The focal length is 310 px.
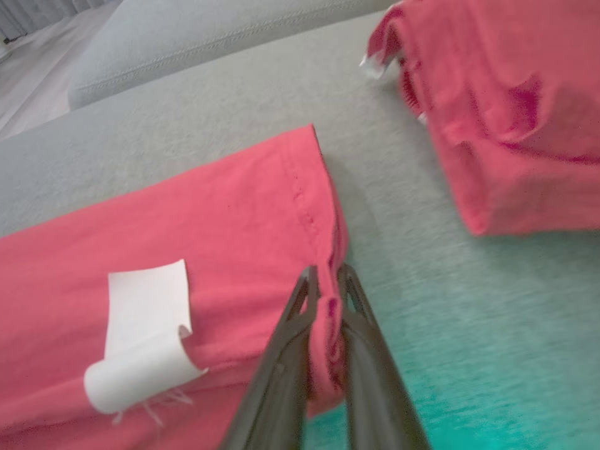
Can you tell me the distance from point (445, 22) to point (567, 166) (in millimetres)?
64

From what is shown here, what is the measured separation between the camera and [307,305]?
0.085m

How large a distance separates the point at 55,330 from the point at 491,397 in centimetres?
14.7

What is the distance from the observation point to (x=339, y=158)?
0.483ft

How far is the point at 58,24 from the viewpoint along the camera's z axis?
2.953 metres

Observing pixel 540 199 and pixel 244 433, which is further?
pixel 540 199

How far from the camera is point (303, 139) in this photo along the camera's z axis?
5.44 inches

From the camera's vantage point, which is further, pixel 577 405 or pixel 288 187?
pixel 288 187

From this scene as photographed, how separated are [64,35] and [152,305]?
11.035 ft

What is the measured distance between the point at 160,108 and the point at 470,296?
0.767ft

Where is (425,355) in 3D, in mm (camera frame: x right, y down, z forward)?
(38, 40, 88)

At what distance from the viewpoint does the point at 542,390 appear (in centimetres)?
7.6

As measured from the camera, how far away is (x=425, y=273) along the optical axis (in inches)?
4.07

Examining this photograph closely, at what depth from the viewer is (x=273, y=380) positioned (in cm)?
6.2

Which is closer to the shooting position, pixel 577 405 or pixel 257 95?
pixel 577 405

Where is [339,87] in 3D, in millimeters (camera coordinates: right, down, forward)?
(24, -82, 190)

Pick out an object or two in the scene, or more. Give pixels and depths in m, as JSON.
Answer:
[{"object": "white label", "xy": [142, 337], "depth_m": 0.106}]

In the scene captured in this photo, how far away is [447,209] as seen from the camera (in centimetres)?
11.6
